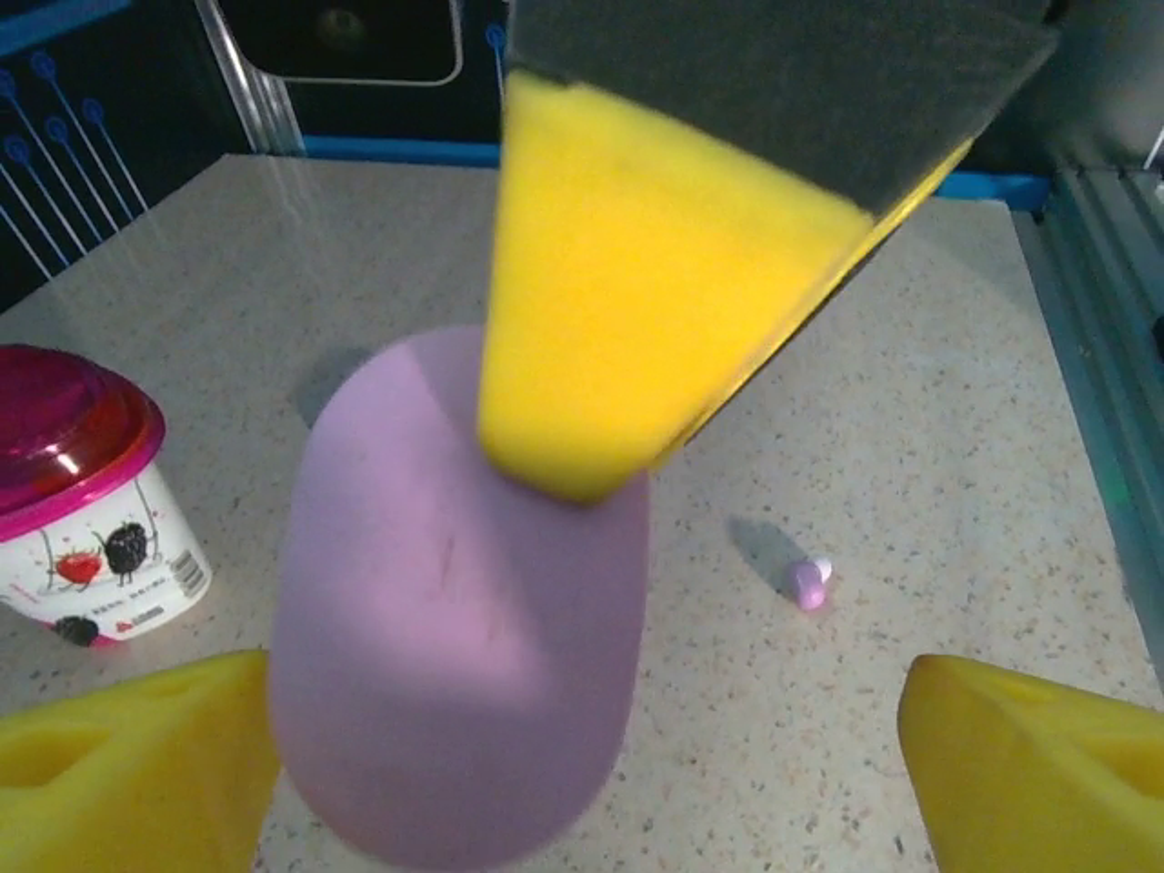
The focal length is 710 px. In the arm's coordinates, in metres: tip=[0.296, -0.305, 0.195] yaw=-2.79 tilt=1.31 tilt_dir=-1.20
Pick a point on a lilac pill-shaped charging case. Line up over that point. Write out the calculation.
Lilac pill-shaped charging case: at (453, 637)
Where the gripper would land: (591, 695)
Offset right in the image: about -0.012 m
Offset up in the image: about -0.006 m (measured in the arm's xy plane; from this camera angle, the point appears above the landing spot)
Image right, in the arm's axes = (cos(yaw), sin(yaw)) = (cos(-2.79), sin(-2.79)) = (-0.939, -0.344)
Image up, in the arm's axes = (-sin(yaw), cos(yaw)) = (0.344, -0.939)
Move = offset right * image right + offset up * image up = -0.012 * (-0.939, -0.344) + (-0.006) * (0.344, -0.939) = (0.009, 0.010) m
Goal = tip + move = (0.296, -0.305) + (0.009, 0.010) = (0.305, -0.295) m
Length of the move = sqrt(0.009^2 + 0.010^2) = 0.013 m
Lined up already (within 0.02 m)? 0.013 < 0.02, so yes
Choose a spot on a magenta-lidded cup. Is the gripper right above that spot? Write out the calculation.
Magenta-lidded cup: at (82, 490)
Where the gripper would land: (591, 695)
Offset right in the image: about -0.183 m
Offset up in the image: about 0.117 m
Image right, in the arm's axes = (cos(yaw), sin(yaw)) = (cos(-2.79), sin(-2.79)) = (-0.939, -0.344)
Image up, in the arm's axes = (-sin(yaw), cos(yaw)) = (0.344, -0.939)
Move = offset right * image right + offset up * image up = -0.183 * (-0.939, -0.344) + 0.117 * (0.344, -0.939) = (0.212, -0.047) m
Goal = tip + move = (0.296, -0.305) + (0.212, -0.047) = (0.508, -0.352) m
Length of the move = sqrt(0.212^2 + (-0.047)^2) = 0.217 m
Lined up (within 0.02 m)? 0.217 >= 0.02, so no
